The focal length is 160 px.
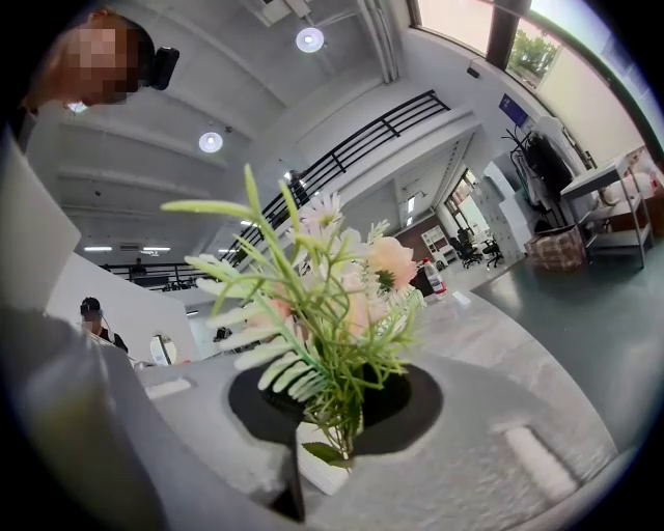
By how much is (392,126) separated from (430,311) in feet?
12.204

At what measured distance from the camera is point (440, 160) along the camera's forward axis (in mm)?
3089

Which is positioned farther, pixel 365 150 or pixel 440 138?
pixel 365 150

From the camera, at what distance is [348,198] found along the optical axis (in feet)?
9.191

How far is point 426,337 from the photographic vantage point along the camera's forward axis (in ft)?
1.555

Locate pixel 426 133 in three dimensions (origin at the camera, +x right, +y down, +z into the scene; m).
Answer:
(1.607, -2.246, 2.081)

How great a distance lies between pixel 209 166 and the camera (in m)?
3.997

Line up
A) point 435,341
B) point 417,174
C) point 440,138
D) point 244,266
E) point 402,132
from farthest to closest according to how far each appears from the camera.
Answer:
point 244,266 > point 417,174 > point 402,132 > point 440,138 > point 435,341

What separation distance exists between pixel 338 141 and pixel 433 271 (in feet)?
12.305

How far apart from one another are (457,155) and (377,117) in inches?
84.67

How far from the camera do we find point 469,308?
0.472 m

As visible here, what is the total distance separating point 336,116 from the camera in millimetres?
3144

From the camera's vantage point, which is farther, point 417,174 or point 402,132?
point 417,174

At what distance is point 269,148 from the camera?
12.874ft

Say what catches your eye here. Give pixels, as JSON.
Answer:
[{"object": "flowers", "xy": [343, 301]}]

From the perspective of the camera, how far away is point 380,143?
2.704m

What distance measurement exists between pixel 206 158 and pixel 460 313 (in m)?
6.680

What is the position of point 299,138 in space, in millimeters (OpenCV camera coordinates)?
(-984, -3319, 3580)
